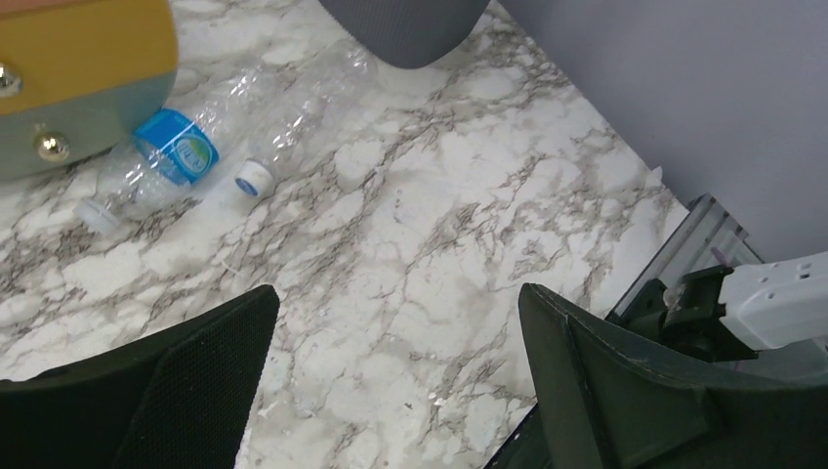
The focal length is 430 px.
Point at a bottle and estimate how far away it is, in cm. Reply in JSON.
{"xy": [314, 105], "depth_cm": 49.8}
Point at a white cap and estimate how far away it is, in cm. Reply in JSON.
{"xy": [254, 178], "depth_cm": 39.6}
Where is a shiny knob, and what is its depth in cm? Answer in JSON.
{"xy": [50, 144], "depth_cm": 33.2}
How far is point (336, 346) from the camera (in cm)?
40.6
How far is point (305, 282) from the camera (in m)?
0.42
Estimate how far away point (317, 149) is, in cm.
47.8
